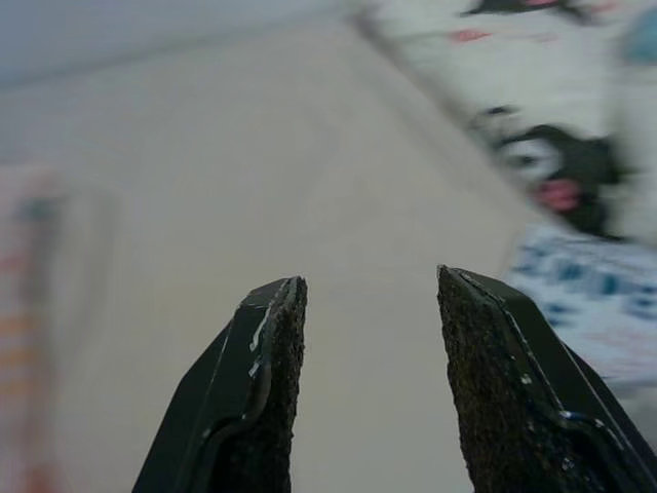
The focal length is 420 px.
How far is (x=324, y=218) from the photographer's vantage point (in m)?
0.501

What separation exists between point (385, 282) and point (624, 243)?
0.253m

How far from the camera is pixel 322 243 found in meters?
0.476

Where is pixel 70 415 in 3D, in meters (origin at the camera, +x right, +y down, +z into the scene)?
(-0.233, 0.147, 0.364)

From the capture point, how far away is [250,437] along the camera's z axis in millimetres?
63

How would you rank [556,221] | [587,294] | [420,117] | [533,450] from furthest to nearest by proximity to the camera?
[420,117] > [556,221] > [587,294] > [533,450]

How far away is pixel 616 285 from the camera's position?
42.7cm

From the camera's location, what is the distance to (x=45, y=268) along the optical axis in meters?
0.426

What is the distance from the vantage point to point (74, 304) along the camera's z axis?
43.1 cm

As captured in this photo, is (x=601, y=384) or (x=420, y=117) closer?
(x=601, y=384)

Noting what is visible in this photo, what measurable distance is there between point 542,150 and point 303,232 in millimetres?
303

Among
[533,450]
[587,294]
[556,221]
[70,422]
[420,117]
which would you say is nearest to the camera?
[533,450]

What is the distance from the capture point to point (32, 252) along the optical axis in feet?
1.280

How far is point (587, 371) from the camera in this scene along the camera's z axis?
0.213 feet

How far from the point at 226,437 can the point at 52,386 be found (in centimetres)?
39.8

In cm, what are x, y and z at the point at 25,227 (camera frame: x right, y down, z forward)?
(-29.5, -2.0, 39.4)

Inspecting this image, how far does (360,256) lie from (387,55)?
459 millimetres

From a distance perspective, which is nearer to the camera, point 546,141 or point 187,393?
point 187,393

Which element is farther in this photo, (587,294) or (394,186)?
(394,186)

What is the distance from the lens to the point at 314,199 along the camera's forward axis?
0.519 meters

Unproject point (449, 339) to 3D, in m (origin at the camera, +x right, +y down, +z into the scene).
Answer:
(0.028, 0.022, 0.102)

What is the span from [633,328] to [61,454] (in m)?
0.526

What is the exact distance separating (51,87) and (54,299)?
1.896 ft
